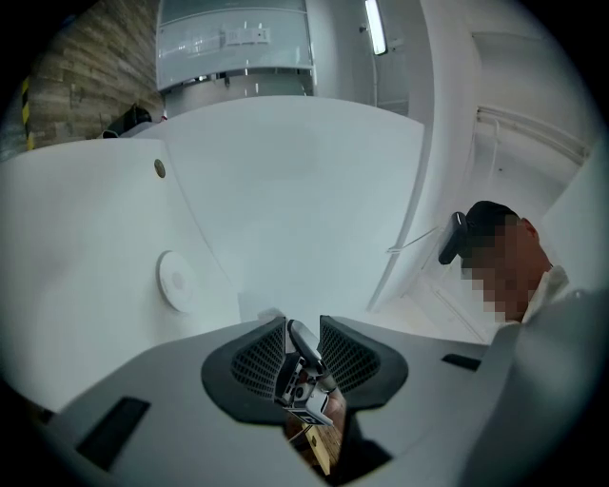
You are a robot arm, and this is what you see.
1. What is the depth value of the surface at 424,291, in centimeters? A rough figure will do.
191
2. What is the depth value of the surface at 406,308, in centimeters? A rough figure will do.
206
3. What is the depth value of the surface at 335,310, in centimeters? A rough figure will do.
149
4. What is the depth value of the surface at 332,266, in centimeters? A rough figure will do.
101
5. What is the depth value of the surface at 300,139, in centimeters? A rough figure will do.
49
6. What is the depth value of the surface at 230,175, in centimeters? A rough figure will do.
47
